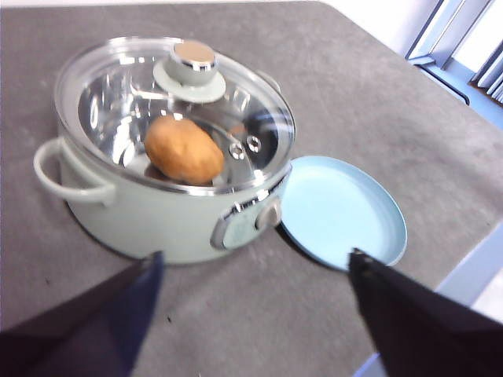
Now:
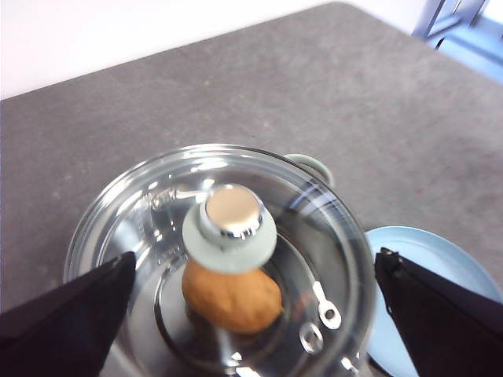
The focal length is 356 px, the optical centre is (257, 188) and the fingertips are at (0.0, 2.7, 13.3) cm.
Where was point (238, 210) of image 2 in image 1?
[198, 56]
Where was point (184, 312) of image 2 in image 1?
[142, 170]
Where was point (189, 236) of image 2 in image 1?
[158, 75]
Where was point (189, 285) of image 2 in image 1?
[151, 137]
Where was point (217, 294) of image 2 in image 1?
[172, 140]
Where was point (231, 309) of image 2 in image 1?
[182, 154]
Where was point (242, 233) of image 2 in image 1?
[198, 67]
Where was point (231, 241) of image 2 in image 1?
[189, 74]
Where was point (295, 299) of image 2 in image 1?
[232, 166]
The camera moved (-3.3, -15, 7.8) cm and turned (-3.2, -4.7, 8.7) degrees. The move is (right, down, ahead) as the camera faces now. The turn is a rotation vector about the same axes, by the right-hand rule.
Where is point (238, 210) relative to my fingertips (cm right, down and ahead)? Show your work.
Same point in image 1: (198, 56)
Lens distortion: small
Without the rotation = (198, 56) rotated by (3.2, 4.7, -8.7) degrees = (206, 43)
Shift in y = 43 - 210 = -167 px
Pixels from centre = 43 - 188 = -145 px
Depth = (focal length × move down - pixels from centre × move ahead) / shift = (356 × (-15) - (-145) × 7.8) / (-167) = (-5340 - (-1131)) / (-167) = -4209 / (-167) = 25.2 cm
Right of the camera = (x - centre x) × depth / focal length = (238 - 257) × 25.2 / 356 = -1.3 cm
Down from the camera = (y - centre y) × depth / focal length = (210 - 188) × 25.2 / 356 = 1.6 cm
Offset = (right, down, depth) - fingertips = (-1.3, 1.6, 25.2) - (0.0, 2.7, 13.3) = (-1.3, -1.1, 11.9) cm
Between the fingers? no
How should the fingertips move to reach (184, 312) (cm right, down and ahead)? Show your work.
Same point in image 1: (142, 170)
Lens distortion: small
Without the rotation = (142, 170) rotated by (3.2, 4.7, -8.7) degrees = (170, 166)
Shift in y = 166 - 312 = -146 px
Pixels from centre = 166 - 188 = -22 px
Depth = (focal length × move down - pixels from centre × move ahead) / shift = (356 × (-15) - (-22) × 7.8) / (-146) = (-5340 - (-171.6)) / (-146) = -5168.4 / (-146) = 35.4 cm
Right of the camera = (x - centre x) × depth / focal length = (184 - 257) × 35.4 / 356 = -7.3 cm
Down from the camera = (y - centre y) × depth / focal length = (312 - 188) × 35.4 / 356 = 12.3 cm
Offset = (right, down, depth) - fingertips = (-7.3, 12.3, 35.4) - (0.0, 2.7, 13.3) = (-7.3, 9.6, 22.1) cm
Between the fingers? no
